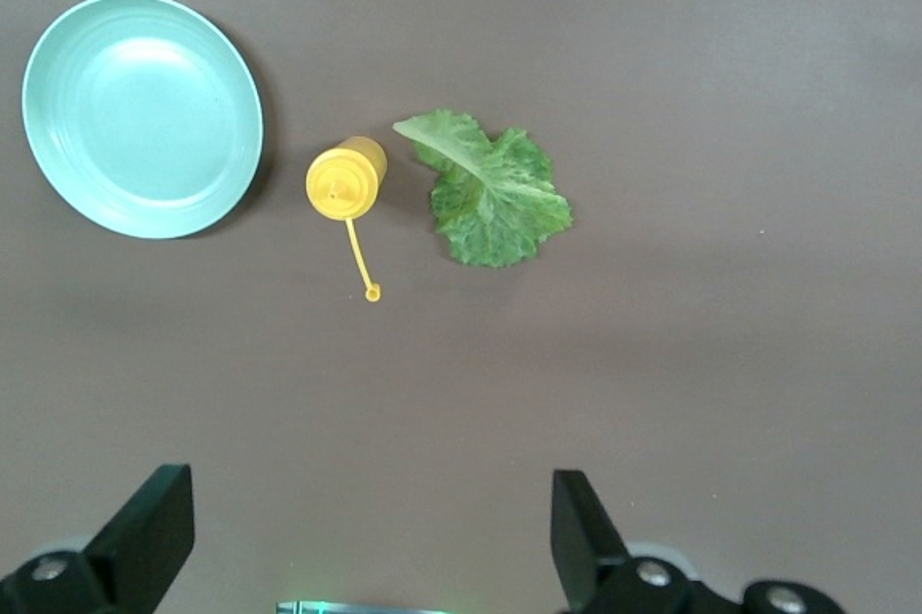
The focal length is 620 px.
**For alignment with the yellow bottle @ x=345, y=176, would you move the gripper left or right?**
left

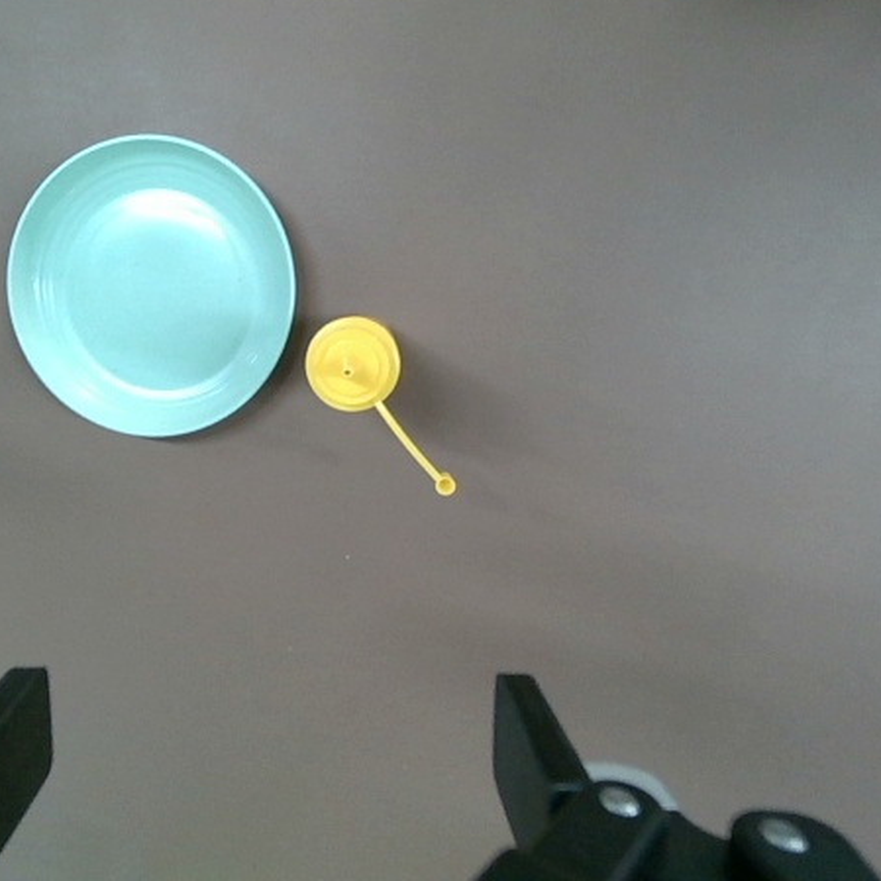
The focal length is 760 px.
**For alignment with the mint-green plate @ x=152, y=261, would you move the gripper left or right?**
left

